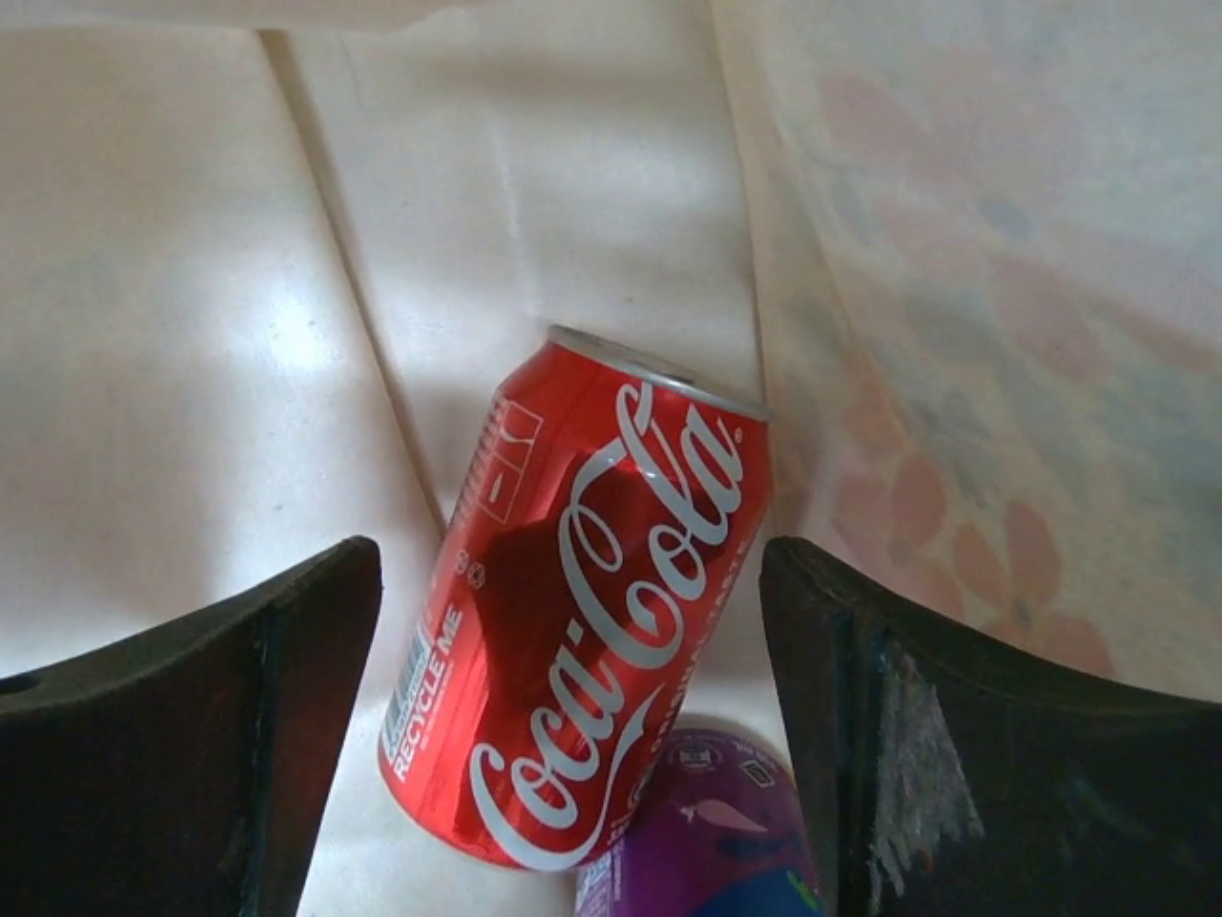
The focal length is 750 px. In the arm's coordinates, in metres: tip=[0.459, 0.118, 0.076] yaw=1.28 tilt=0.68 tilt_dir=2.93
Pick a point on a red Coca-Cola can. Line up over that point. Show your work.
Red Coca-Cola can: pixel (592, 640)
Spot straight below the gripper: (571, 550)
Error right in the image ≈ 0.004 m
Error up in the image ≈ -0.017 m
Image right, in the arm's axes = (cos(yaw), sin(yaw)) = (cos(1.28), sin(1.28)) = (0.287, 0.958)
Image up, in the arm's axes = (-sin(yaw), cos(yaw)) = (-0.958, 0.287)
Move = error right × image right + error up × image up = 0.004 × (0.287, 0.958) + (-0.017) × (-0.958, 0.287) = (0.017, -0.001) m
Goal = tip + move = (0.459, 0.118) + (0.017, -0.001) = (0.476, 0.117) m
Distance to move = √(0.017² + (-0.001)²) = 0.017 m
Already lined up (within 0.02 m)? 0.017 < 0.02, so yes
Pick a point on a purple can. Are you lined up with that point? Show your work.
Purple can: pixel (709, 851)
Spot straight below the gripper: (571, 550)
Error right in the image ≈ 0.030 m
Error up in the image ≈ -0.071 m
Image right, in the arm's axes = (cos(yaw), sin(yaw)) = (cos(1.28), sin(1.28)) = (0.287, 0.958)
Image up, in the arm's axes = (-sin(yaw), cos(yaw)) = (-0.958, 0.287)
Move = error right × image right + error up × image up = 0.030 × (0.287, 0.958) + (-0.071) × (-0.958, 0.287) = (0.077, 0.008) m
Goal = tip + move = (0.459, 0.118) + (0.077, 0.008) = (0.536, 0.126) m
Distance to move = √(0.077² + 0.008²) = 0.077 m
Lined up (within 0.02 m)? 0.077 ≥ 0.02, so no
